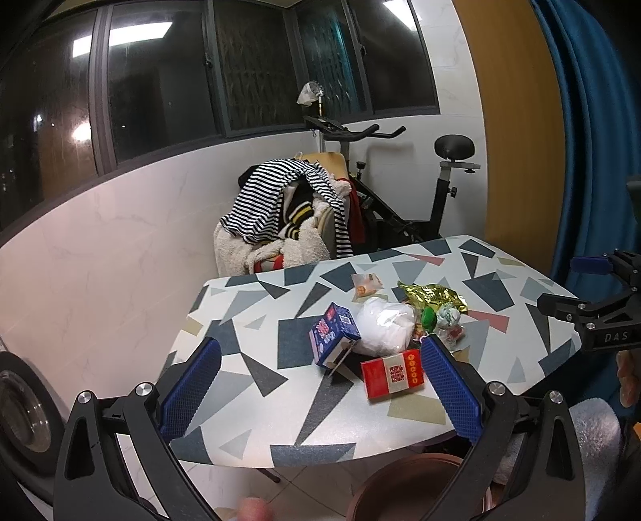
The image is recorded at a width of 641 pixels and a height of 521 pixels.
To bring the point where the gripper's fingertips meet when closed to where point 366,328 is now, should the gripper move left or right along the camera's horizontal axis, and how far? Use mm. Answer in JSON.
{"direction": "right", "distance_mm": 79}

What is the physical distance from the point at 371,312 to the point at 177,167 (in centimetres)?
109.0

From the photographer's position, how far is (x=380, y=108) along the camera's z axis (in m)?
1.370

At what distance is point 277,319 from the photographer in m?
0.552

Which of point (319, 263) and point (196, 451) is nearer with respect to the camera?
point (196, 451)

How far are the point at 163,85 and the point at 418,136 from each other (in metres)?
1.510

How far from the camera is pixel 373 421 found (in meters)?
0.292

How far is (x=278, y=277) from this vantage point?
738 millimetres

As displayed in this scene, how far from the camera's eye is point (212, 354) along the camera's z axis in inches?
3.98

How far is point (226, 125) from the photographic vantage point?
1222mm

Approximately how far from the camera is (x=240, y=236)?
1.066 metres

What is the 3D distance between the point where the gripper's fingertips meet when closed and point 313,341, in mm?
311

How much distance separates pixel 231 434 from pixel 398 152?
5.099 feet

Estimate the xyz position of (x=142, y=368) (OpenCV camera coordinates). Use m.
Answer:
(-0.897, 0.520, 0.939)

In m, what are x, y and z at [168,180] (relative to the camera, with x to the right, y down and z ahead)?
(-0.700, -0.398, 0.943)

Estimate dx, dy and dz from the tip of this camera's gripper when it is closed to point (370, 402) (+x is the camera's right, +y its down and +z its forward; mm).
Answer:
(78, 168, 191)

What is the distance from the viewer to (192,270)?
113.0 cm

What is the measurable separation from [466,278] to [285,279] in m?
0.503

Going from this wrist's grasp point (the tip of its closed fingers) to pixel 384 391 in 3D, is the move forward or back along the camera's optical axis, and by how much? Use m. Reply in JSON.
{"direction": "forward", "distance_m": 0.184}

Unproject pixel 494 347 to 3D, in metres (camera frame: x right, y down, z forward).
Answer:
(0.314, 0.144, 0.341)

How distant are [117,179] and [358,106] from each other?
165.4 centimetres

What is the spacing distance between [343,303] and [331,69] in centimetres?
192.2

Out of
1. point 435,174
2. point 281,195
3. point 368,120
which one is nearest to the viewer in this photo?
point 281,195

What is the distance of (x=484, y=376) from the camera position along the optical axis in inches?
11.82

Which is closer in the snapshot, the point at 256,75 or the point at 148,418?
the point at 148,418

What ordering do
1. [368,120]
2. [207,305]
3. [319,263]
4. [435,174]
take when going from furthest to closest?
[368,120] → [435,174] → [319,263] → [207,305]

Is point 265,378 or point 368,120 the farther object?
point 368,120
